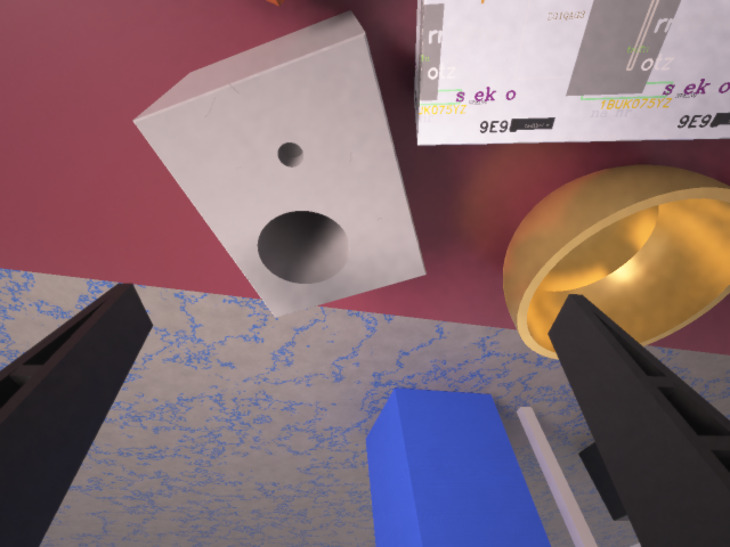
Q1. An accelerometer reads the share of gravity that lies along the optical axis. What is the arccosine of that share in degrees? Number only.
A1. 41

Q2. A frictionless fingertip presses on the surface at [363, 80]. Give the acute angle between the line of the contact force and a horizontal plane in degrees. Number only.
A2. 90

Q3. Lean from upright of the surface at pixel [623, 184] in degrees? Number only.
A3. 6

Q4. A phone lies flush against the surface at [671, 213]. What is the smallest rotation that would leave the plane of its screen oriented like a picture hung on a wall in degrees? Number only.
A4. 31

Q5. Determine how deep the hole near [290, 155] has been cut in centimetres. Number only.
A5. 0.7

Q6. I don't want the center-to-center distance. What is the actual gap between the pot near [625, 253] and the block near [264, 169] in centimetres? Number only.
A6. 5.1

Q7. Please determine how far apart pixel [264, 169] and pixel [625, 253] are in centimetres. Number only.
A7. 20.3

